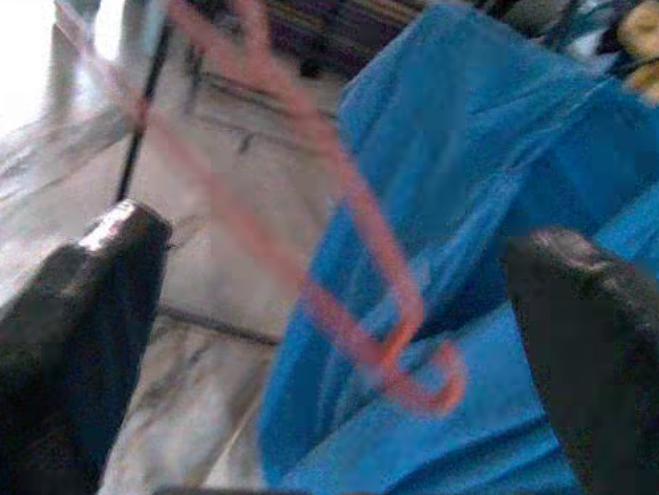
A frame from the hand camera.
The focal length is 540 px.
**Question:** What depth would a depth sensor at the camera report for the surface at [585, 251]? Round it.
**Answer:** About 9 centimeters from the camera.

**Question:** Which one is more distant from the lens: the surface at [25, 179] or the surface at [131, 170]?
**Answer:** the surface at [25, 179]

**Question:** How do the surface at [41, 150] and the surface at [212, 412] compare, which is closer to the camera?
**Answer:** Should be the surface at [212, 412].

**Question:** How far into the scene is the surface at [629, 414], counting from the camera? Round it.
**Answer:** The depth is 7 centimeters.

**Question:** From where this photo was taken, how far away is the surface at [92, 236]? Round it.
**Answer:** 8 centimeters from the camera.

